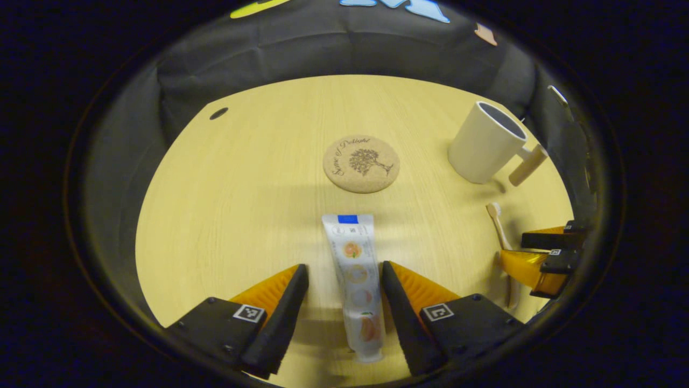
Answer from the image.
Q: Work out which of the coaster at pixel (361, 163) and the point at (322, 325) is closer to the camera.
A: point at (322, 325)
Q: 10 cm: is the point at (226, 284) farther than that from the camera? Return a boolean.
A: true
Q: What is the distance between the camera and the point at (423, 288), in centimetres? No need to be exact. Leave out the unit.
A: 10
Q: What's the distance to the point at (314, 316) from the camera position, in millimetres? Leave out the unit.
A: 126
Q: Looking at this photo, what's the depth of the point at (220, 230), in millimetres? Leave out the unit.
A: 169
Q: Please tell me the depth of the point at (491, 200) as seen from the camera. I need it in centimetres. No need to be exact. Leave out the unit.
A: 19
